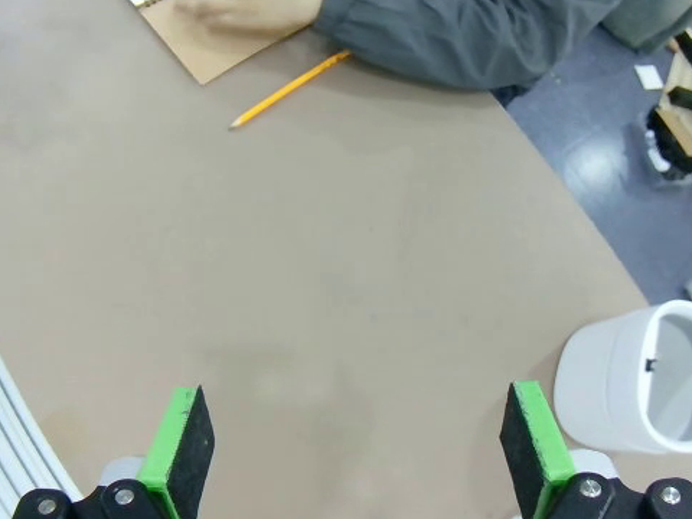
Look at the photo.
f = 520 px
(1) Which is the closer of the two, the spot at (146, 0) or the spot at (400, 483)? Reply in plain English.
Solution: Of the spot at (146, 0) and the spot at (400, 483), the lower depth value goes to the spot at (400, 483).
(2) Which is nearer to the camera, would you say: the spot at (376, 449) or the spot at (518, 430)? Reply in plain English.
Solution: Of the two, the spot at (376, 449) and the spot at (518, 430), the one nearest the camera is the spot at (518, 430).
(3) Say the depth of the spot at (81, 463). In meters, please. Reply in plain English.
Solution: From the viewpoint of this photo, the spot at (81, 463) is 0.406 m away.
